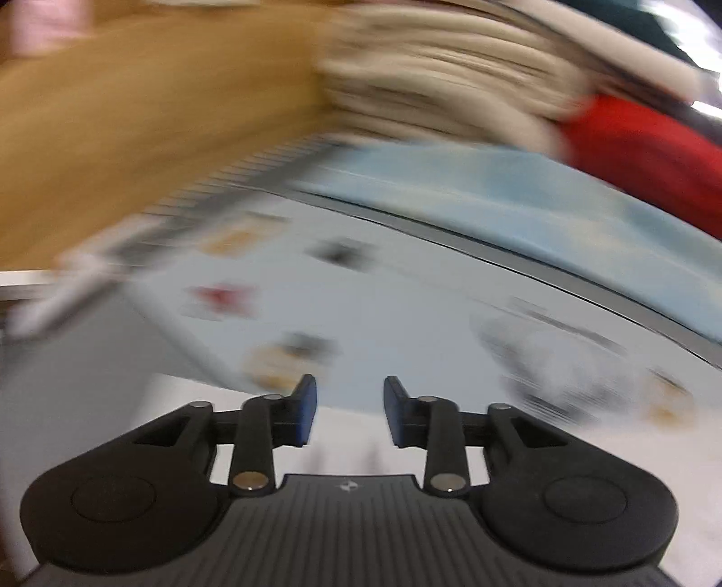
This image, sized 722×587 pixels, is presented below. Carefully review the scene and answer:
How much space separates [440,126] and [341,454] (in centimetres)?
62.4

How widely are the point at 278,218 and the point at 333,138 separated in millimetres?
391

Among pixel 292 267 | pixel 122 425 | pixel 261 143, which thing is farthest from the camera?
pixel 261 143

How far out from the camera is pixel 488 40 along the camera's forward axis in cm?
47.5

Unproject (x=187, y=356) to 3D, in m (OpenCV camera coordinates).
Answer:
(-0.165, 0.054, 0.307)

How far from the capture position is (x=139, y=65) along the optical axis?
400 mm

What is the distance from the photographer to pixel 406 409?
0.10 metres

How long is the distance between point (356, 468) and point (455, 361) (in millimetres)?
134

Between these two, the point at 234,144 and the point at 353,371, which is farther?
the point at 234,144

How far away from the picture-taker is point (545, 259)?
404 mm

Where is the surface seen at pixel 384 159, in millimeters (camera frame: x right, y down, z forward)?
(63, -279, 614)

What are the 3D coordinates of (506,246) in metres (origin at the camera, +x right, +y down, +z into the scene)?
(0.216, -0.079, 0.434)

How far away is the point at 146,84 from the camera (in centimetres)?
43.3

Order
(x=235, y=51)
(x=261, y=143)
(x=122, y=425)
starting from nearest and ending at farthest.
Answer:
(x=122, y=425)
(x=235, y=51)
(x=261, y=143)

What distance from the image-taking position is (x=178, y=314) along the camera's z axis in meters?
0.35

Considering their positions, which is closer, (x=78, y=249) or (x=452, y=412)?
(x=452, y=412)

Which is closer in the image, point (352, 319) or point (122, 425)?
point (122, 425)

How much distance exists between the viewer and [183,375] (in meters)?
0.29

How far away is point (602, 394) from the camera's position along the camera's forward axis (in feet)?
0.81

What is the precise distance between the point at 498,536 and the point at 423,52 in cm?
77.0

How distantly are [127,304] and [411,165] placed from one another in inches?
20.69

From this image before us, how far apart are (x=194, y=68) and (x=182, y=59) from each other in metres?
0.04

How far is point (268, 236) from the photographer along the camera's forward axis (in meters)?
0.47
